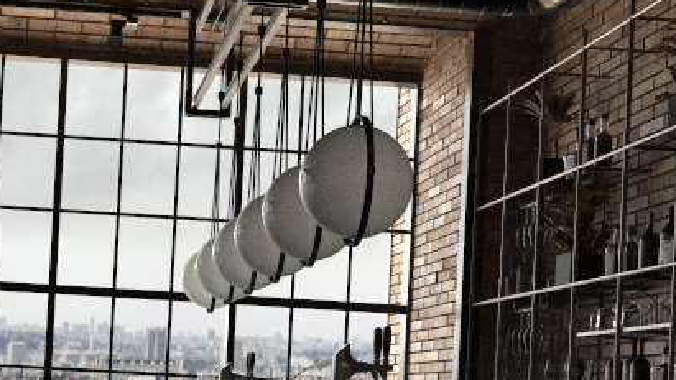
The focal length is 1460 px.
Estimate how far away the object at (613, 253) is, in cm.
694.5
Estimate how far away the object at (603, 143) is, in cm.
719.8
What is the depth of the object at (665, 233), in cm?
638.1
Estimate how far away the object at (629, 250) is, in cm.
678.4
